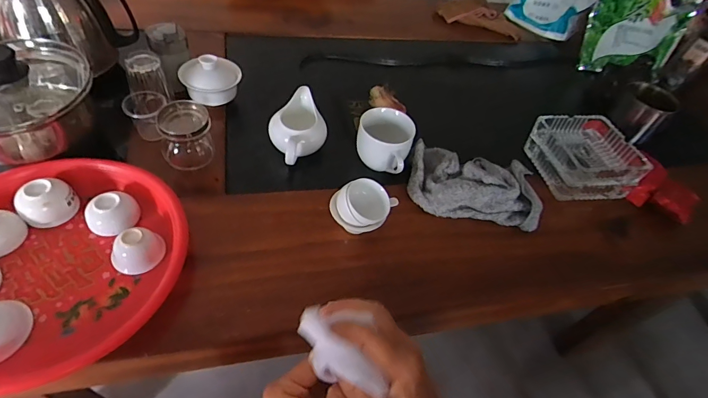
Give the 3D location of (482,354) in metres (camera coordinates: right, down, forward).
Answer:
(0.399, 0.485, 1.233)

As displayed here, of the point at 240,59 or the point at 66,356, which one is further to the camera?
the point at 240,59

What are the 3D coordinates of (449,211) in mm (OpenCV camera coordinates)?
(126, 16, 522)

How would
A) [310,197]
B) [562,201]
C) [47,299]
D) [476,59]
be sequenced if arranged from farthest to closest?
1. [476,59]
2. [562,201]
3. [310,197]
4. [47,299]

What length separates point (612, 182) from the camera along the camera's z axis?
551 millimetres

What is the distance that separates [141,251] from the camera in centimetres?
41.4

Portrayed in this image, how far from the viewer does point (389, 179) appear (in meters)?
0.56

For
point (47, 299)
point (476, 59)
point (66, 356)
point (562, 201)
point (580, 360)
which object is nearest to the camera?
point (66, 356)

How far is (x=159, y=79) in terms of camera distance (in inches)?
21.02

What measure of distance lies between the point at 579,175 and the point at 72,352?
0.61 metres

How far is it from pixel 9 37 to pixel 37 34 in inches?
1.33

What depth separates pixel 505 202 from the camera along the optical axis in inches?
20.45

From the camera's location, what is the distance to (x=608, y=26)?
80.5 centimetres

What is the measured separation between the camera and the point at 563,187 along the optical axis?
22.16 inches

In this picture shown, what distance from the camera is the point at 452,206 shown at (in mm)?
522

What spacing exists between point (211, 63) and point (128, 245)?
0.942 ft

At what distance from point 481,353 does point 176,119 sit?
111.9cm

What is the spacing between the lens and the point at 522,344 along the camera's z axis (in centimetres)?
124.7

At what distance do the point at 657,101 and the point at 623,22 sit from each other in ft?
0.68

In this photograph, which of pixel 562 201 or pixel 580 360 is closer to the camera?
pixel 562 201

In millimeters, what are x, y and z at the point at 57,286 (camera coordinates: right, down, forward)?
(-296, 88, 396)

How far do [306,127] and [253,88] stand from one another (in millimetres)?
179

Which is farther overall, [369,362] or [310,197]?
[310,197]
